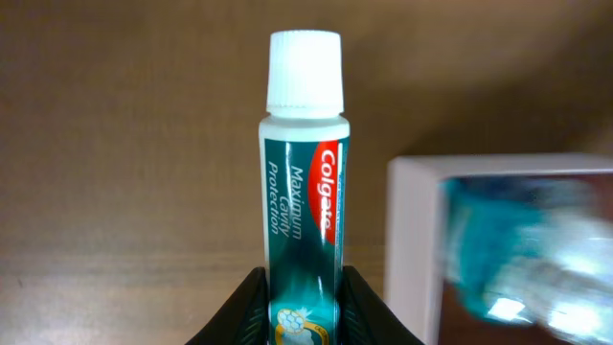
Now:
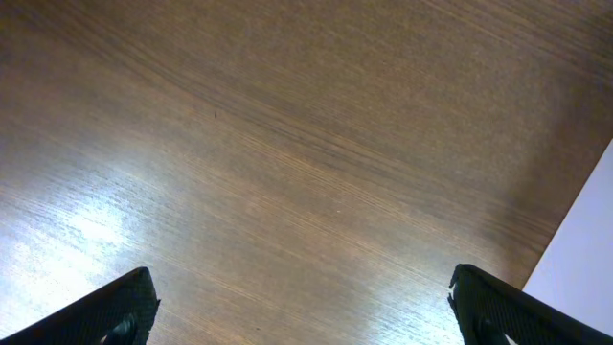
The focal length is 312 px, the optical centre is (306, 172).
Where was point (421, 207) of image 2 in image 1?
hidden
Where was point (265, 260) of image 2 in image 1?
out of view
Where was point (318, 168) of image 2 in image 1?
[150, 288]
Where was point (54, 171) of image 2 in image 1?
out of view
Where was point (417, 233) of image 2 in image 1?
hidden
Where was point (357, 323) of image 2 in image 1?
out of view
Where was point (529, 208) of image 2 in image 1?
[356, 242]
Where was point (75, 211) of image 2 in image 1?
out of view
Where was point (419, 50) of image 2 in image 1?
[189, 148]
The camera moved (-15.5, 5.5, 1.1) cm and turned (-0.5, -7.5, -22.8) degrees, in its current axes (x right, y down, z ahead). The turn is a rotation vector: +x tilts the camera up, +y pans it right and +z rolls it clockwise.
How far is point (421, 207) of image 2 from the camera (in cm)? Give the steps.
In image 1: hidden, so can't triangulate
Estimated depth ≈ 30.7 cm
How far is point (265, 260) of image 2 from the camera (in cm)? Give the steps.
In image 1: out of view, so can't triangulate
Estimated depth ≈ 33.3 cm
